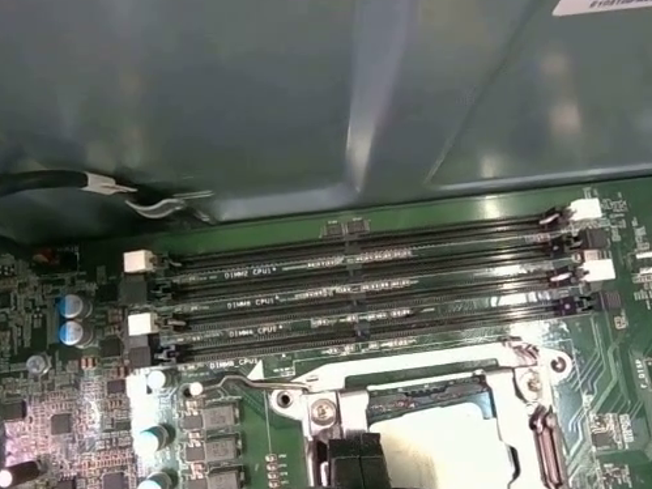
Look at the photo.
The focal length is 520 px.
Relative to the camera, the case wall at pixel x=305, y=69 sits at a depth of 102 mm.
In this image, the depth of the cpu at pixel x=440, y=455 is roughly 162 mm.
In camera coordinates, the thin lever rod at pixel x=226, y=382 has a depth of 173 mm.
Of the surface at x=425, y=92 and the surface at x=603, y=441, the one nearer the lens is the surface at x=425, y=92.
From the look of it, the surface at x=503, y=241 is 182 mm from the camera.
The range from the camera to the surface at x=37, y=232 is 164 mm.
Of the surface at x=154, y=481 and the surface at x=284, y=98, nearest the camera position is the surface at x=284, y=98.
